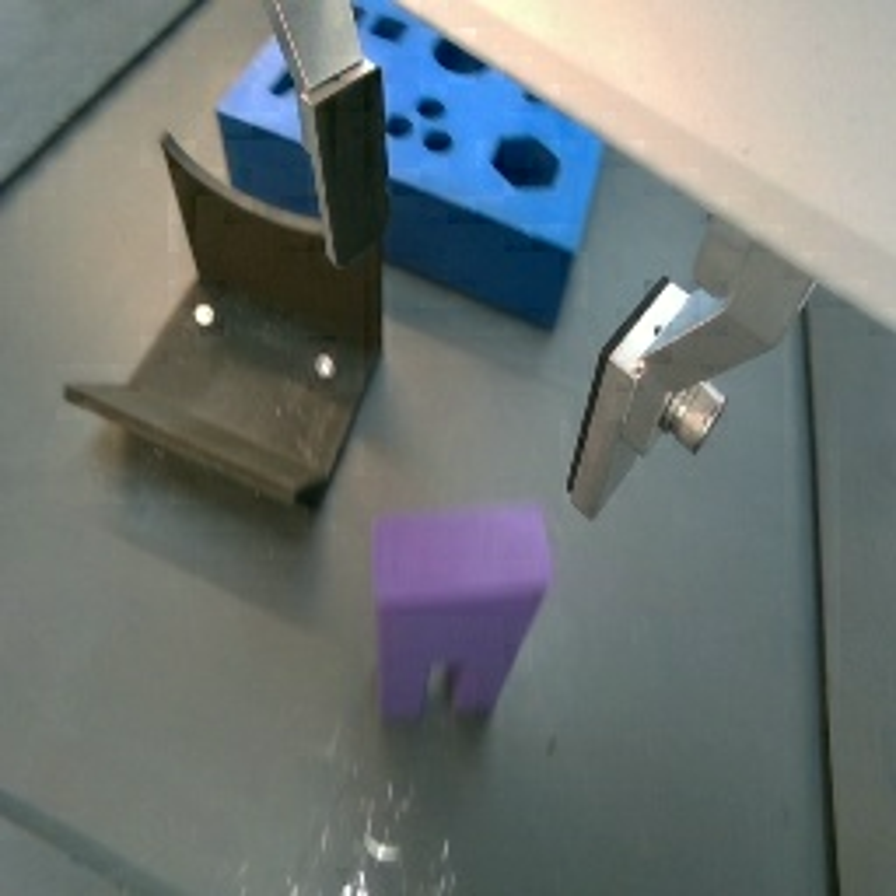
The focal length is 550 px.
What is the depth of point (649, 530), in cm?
28.5
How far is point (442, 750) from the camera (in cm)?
23.2
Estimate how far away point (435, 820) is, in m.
0.220
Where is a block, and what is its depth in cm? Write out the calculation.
Location: (460, 593)
Edge pixels: (378, 616), (535, 606)
Size in pixels = √((535 − 378)² + (616 − 606)²) = 157 px
Actual size ≈ 4.9 cm
Distance from the camera = focal length × actual size ÷ size in pixels = 550 × 4.9 ÷ 157 = 17.2 cm
